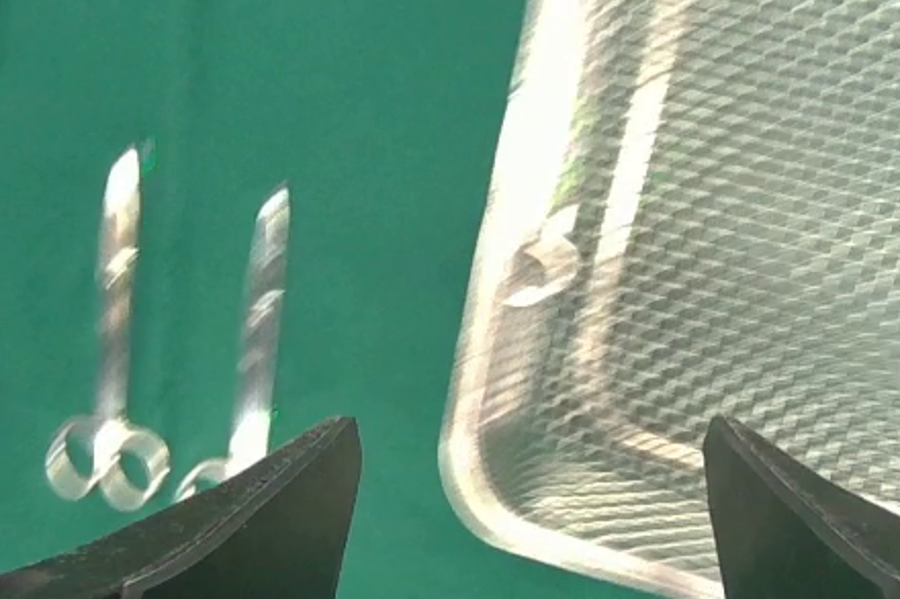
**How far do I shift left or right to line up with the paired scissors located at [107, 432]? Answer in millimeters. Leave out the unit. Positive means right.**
-171

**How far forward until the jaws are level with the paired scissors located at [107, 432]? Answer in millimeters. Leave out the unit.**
93

